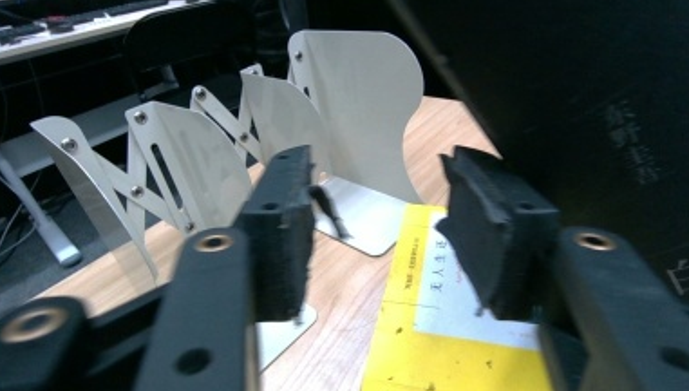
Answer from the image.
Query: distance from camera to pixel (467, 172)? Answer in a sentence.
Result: In this image, the depth of pixel (467, 172) is roughly 96 mm.
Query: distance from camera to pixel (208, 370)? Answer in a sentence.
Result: In this image, the depth of pixel (208, 370) is roughly 51 mm.
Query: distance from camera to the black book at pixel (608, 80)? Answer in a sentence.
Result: In this image, the depth of the black book at pixel (608, 80) is roughly 74 mm.
